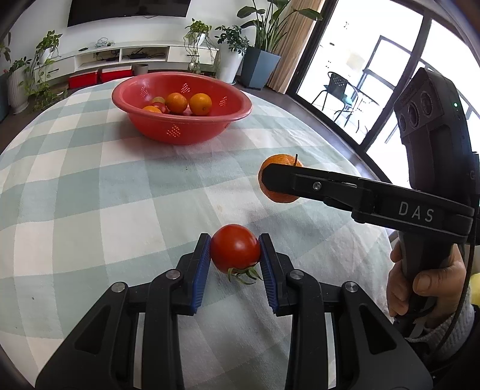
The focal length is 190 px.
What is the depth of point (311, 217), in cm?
20.6
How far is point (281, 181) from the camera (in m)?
0.12
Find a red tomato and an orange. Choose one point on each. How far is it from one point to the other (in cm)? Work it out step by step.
Red tomato: at (234, 245), depth ≈ 10.5 cm
Orange: at (200, 102), depth ≈ 26.7 cm
Difference in the image plane ≈ 18.1 cm
Depth difference = 26.7 - 10.5 = 16.2 cm
Total distance = sqrt(difference in the image plane^2 + depth difference^2) = sqrt(18.1^2 + 16.2^2) = 24.3 cm
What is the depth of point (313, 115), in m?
2.19
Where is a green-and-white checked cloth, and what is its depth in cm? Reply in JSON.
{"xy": [100, 205], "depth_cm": 13.8}
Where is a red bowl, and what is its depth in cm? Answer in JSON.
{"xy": [135, 94], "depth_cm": 22.4}
